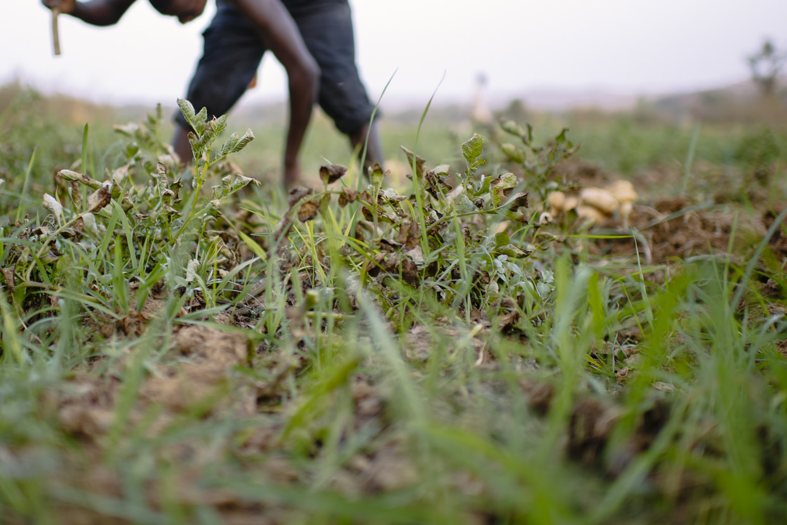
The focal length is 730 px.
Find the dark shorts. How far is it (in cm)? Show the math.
Location: (315, 32)
Opposite edges: (192, 79), (351, 32)
Size in the image = sqrt((351 - 192)^2 + (79 - 32)^2) = 166 px
Real size ≈ 62.6 cm
Distance from the camera = focal length * real size / size in the image = 730 * 62.6 / 166 = 275.3 cm
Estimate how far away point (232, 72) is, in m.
2.649
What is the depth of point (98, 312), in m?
1.267
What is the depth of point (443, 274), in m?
1.347
